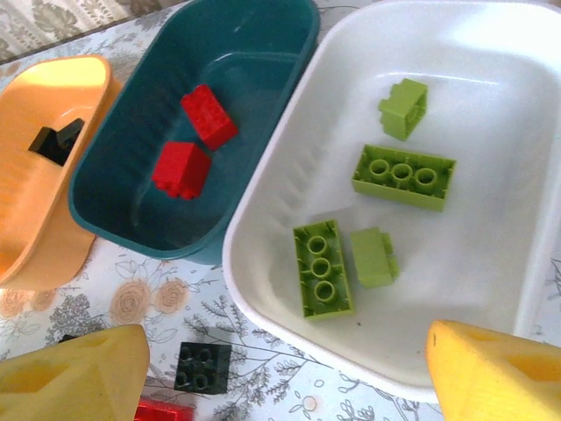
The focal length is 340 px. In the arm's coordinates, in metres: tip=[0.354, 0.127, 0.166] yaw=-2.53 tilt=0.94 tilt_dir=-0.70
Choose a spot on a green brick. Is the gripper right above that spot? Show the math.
Green brick: at (324, 285)
Spot straight below the gripper: (344, 356)
Offset right in the picture ≈ -0.017 m
Offset up in the picture ≈ 0.047 m
Picture right, in the arm's axes = (cos(yaw), sin(yaw)) = (cos(-2.53), sin(-2.53)) = (-0.819, -0.574)
Picture up, in the arm's axes = (-sin(yaw), cos(yaw)) = (0.574, -0.819)
Move = offset right × picture right + offset up × picture up = -0.017 × (-0.819, -0.574) + 0.047 × (0.574, -0.819) = (0.041, -0.029) m
Goal = tip + move = (0.354, 0.127) + (0.041, -0.029) = (0.395, 0.098) m
Distance to move = √(0.041² + (-0.029)²) = 0.050 m
Lined up (within 0.02 m)? 0.050 ≥ 0.02, so no
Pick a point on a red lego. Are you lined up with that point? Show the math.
Red lego: at (215, 127)
Spot straight below the gripper: (344, 356)
Offset right in the picture ≈ -0.105 m
Offset up in the picture ≈ 0.198 m
Picture right, in the arm's axes = (cos(yaw), sin(yaw)) = (cos(-2.53), sin(-2.53)) = (-0.819, -0.574)
Picture up, in the arm's axes = (-sin(yaw), cos(yaw)) = (0.574, -0.819)
Move = offset right × picture right + offset up × picture up = -0.105 × (-0.819, -0.574) + 0.198 × (0.574, -0.819) = (0.200, -0.102) m
Goal = tip + move = (0.354, 0.127) + (0.200, -0.102) = (0.554, 0.025) m
Distance to move = √(0.200² + (-0.102)²) = 0.225 m
Lined up (within 0.02 m)? 0.225 ≥ 0.02, so no
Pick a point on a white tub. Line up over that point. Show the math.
White tub: at (472, 259)
Spot straight below the gripper: (344, 356)
Offset right in the picture ≈ 0.078 m
Offset up in the picture ≈ 0.059 m
Picture right, in the arm's axes = (cos(yaw), sin(yaw)) = (cos(-2.53), sin(-2.53)) = (-0.819, -0.574)
Picture up, in the arm's axes = (-sin(yaw), cos(yaw)) = (0.574, -0.819)
Move = offset right × picture right + offset up × picture up = 0.078 × (-0.819, -0.574) + 0.059 × (0.574, -0.819) = (-0.030, -0.093) m
Goal = tip + move = (0.354, 0.127) + (-0.030, -0.093) = (0.324, 0.034) m
Distance to move = √((-0.030)² + (-0.093)²) = 0.098 m
Lined up before the move (within 0.02 m)? 0.098 ≥ 0.02, so no
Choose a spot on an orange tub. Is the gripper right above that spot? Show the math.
Orange tub: at (44, 246)
Spot straight below the gripper: (344, 356)
Offset right in the picture ≈ -0.239 m
Offset up in the picture ≈ 0.091 m
Picture right, in the arm's axes = (cos(yaw), sin(yaw)) = (cos(-2.53), sin(-2.53)) = (-0.819, -0.574)
Picture up, in the arm's axes = (-sin(yaw), cos(yaw)) = (0.574, -0.819)
Move = offset right × picture right + offset up × picture up = -0.239 × (-0.819, -0.574) + 0.091 × (0.574, -0.819) = (0.248, 0.063) m
Goal = tip + move = (0.354, 0.127) + (0.248, 0.063) = (0.602, 0.190) m
Distance to move = √(0.248² + 0.063²) = 0.256 m
Lined up (within 0.02 m)? 0.256 ≥ 0.02, so no
